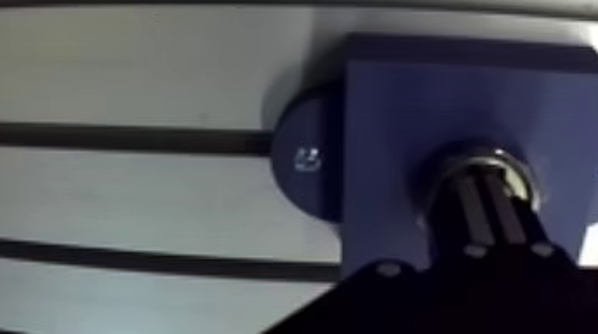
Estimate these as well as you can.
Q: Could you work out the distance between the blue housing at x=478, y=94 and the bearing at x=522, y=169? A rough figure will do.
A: They're about 2 cm apart.
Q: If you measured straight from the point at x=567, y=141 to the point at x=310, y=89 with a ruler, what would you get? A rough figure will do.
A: That's roughly 8 cm.
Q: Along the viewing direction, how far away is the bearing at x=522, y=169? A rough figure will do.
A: I'd say 17 cm.
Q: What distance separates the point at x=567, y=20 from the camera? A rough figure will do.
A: Looks like 18 cm.
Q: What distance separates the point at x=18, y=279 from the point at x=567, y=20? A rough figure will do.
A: The distance is about 22 cm.
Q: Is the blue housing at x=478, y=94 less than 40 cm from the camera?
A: Yes
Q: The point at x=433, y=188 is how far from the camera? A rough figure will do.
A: Maybe 17 cm.
